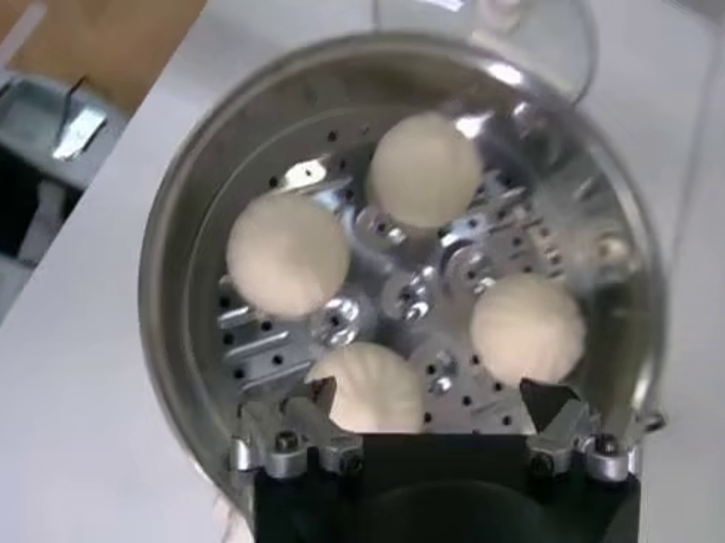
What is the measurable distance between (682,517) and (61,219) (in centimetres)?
106.2

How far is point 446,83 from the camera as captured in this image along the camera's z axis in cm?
32.4

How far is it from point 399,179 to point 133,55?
4.082 ft

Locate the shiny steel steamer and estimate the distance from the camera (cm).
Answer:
(173, 251), 27.1 cm

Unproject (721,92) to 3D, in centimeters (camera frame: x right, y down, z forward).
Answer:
(47.2, -23.7, 60.1)

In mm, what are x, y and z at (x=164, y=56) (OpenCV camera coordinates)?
(-500, -547, 1297)

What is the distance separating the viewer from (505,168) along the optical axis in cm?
36.1

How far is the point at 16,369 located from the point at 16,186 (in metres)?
0.561

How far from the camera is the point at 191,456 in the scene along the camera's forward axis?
0.228 meters

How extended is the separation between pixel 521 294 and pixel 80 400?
37.1 centimetres

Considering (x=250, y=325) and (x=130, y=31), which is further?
(x=130, y=31)

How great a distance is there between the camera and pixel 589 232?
1.083 feet

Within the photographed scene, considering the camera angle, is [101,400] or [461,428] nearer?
[461,428]

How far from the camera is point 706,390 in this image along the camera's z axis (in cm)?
49.4

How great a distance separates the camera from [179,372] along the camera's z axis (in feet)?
0.852

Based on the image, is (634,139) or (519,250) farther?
(634,139)

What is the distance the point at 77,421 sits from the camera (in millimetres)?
425

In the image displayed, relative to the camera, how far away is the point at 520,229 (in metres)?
0.354
